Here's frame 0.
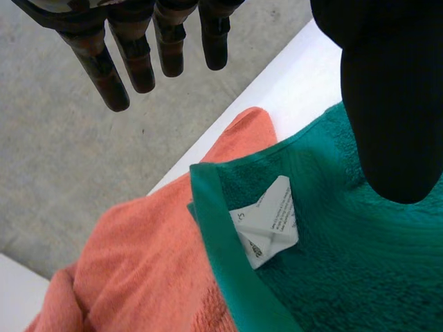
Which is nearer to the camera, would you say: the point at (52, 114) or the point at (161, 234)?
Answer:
The point at (161, 234)
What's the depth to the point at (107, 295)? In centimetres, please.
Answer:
28.3 centimeters
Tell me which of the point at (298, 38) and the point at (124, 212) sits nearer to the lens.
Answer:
The point at (124, 212)
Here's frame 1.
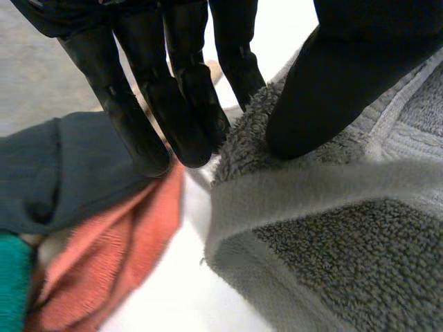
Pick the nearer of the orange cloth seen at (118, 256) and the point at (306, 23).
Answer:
The orange cloth seen at (118, 256)
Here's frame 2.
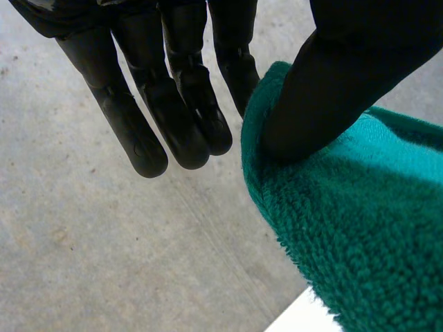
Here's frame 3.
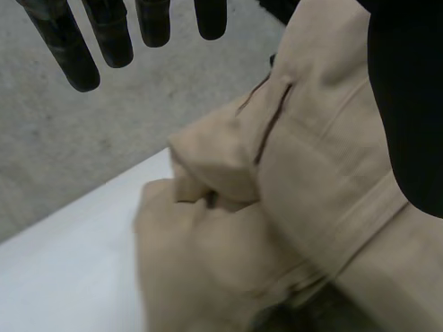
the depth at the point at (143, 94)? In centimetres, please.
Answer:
80.4 centimeters
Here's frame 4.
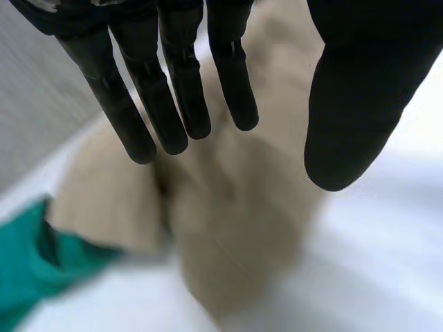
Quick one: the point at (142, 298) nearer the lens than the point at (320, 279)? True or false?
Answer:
False
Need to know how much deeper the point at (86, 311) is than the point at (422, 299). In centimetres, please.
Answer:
10.8 centimeters
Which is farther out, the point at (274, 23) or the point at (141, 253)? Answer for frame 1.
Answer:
The point at (274, 23)
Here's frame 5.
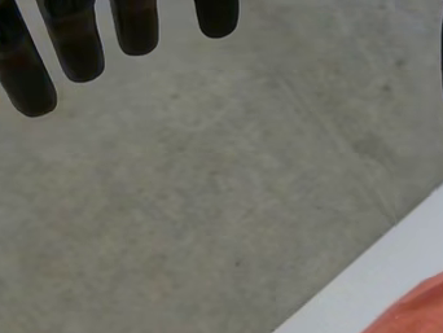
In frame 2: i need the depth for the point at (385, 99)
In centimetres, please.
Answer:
82.1 centimeters
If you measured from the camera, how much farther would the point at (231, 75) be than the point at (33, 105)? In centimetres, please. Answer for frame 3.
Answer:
30.5 centimeters
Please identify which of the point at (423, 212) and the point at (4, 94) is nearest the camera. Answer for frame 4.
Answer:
The point at (423, 212)
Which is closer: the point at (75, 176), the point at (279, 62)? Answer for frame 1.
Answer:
The point at (75, 176)
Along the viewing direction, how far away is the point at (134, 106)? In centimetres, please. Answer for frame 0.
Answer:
57.1 centimeters
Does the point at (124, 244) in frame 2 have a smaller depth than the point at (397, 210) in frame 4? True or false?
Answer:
False
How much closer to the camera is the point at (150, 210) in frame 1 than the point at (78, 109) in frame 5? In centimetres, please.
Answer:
39.5 centimeters
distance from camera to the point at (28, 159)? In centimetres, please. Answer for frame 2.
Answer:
54.5 centimeters
